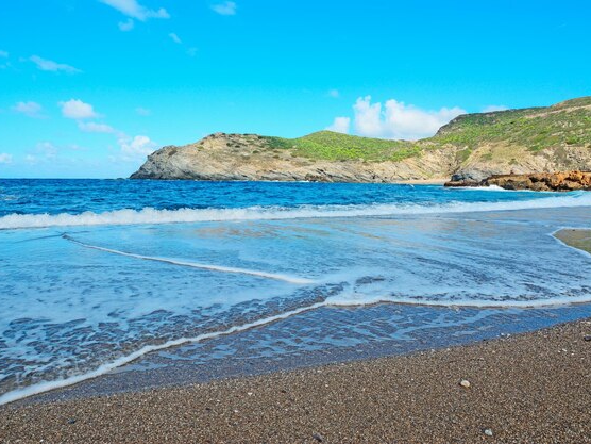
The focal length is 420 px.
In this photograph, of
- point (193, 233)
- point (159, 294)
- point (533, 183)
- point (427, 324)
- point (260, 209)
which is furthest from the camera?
point (533, 183)

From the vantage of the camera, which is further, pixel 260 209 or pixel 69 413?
pixel 260 209

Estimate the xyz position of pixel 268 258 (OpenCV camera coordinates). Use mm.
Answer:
(-542, 719, 8413)

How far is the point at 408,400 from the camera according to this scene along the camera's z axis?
9.52ft

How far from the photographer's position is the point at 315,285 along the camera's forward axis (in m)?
6.25

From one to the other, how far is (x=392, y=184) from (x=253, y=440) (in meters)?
76.9

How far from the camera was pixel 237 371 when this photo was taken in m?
3.45

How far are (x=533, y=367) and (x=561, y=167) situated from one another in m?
80.7

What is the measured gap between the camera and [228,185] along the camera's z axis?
184 ft

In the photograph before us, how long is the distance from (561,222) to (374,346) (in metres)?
16.3

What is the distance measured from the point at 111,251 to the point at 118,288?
3.51 meters

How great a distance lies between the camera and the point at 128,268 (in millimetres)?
7347

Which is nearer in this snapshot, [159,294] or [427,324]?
[427,324]

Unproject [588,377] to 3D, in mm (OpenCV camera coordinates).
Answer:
(2222, 1179, 3261)

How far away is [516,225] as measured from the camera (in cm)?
1559

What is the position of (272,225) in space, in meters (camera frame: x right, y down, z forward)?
(-0.82, 0.12, 15.14)

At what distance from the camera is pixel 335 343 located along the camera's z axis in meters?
4.12

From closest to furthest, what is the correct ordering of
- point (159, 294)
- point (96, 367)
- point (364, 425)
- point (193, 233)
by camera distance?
1. point (364, 425)
2. point (96, 367)
3. point (159, 294)
4. point (193, 233)

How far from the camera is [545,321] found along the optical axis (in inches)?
190

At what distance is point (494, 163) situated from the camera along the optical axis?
76.3 m

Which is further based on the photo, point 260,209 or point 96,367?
point 260,209

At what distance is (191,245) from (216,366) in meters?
6.82

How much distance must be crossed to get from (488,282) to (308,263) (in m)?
3.02
